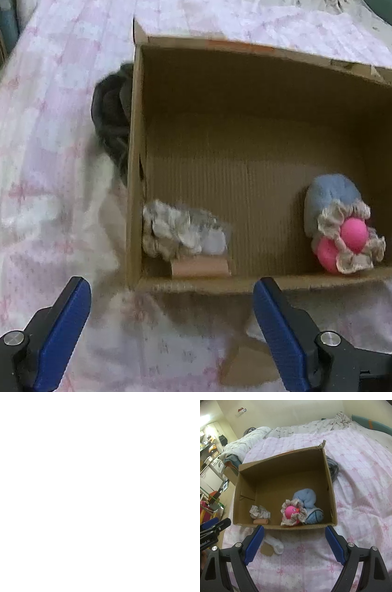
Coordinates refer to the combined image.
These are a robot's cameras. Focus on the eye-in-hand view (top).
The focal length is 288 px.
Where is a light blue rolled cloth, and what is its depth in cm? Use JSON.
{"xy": [332, 192], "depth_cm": 26.4}
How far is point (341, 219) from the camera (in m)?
0.213
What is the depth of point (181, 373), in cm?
20.6
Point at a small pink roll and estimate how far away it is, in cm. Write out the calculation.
Pixel: (202, 269)
Opposite edges: (171, 267), (228, 266)
Span in the image = sqrt((228 - 171)**2 + (267 - 266)**2) = 57 px
Physical span ~ 5.1 cm
Distance = focal length * physical span / span in the image = 288 * 5.1 / 57 = 25.8 cm
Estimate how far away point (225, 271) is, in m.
0.244
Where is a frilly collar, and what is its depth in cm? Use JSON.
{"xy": [332, 222], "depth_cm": 21.6}
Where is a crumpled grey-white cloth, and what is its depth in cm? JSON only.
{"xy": [175, 226], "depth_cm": 24.3}
